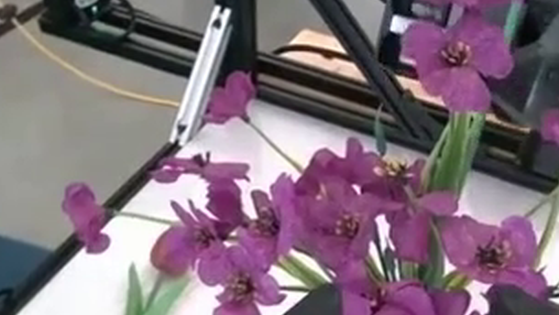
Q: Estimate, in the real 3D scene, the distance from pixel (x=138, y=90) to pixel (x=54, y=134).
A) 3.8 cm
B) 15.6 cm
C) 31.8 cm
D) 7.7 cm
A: C)
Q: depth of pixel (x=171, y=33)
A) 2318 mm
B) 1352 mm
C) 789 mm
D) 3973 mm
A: C)
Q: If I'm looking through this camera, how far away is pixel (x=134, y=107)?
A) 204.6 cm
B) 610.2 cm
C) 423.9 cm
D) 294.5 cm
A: A)
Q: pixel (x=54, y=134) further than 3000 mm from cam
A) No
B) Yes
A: A)
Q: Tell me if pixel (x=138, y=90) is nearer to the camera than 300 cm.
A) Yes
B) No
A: A)
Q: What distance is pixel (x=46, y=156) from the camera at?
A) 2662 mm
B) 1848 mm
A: B)
